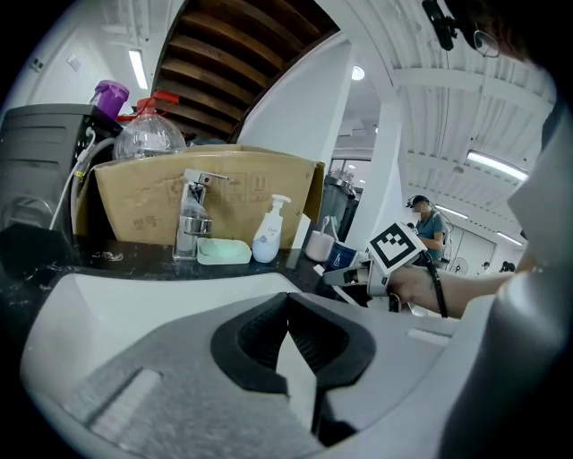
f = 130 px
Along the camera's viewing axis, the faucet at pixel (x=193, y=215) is 14 centimeters out.
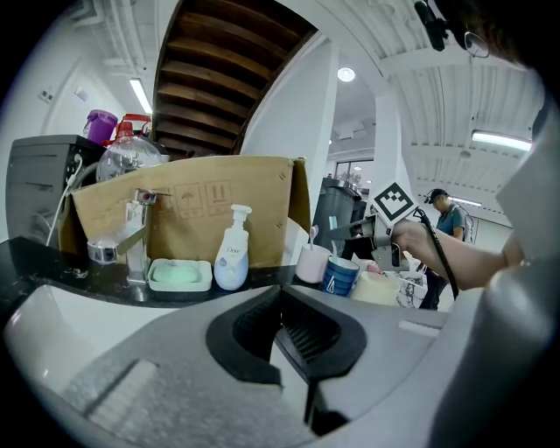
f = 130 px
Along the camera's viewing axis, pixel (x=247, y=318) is 7 centimeters out.
